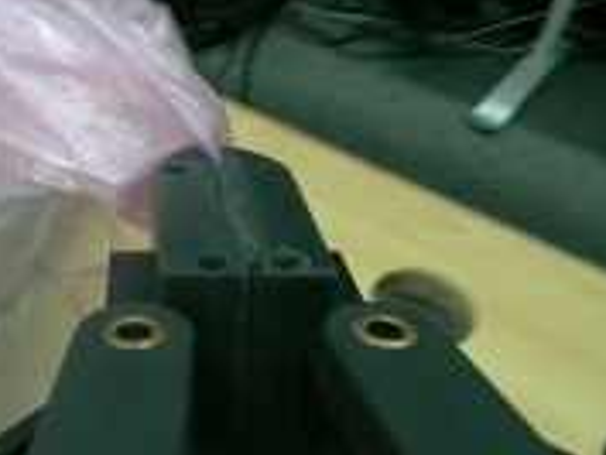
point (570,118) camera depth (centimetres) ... 181
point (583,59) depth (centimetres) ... 202
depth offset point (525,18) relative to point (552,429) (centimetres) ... 165
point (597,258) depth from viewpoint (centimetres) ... 147
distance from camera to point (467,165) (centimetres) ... 162
